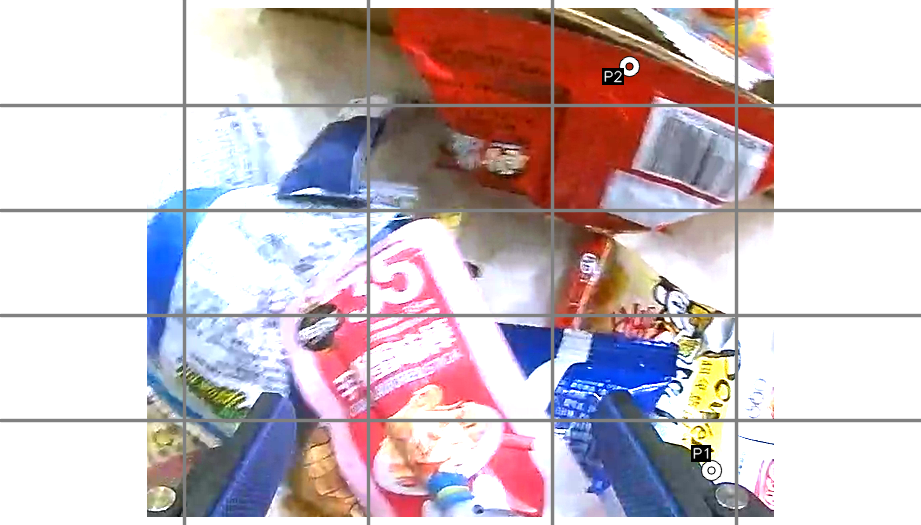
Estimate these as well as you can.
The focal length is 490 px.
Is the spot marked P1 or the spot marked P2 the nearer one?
The spot marked P2
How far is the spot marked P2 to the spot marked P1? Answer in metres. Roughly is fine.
~0.11 metres
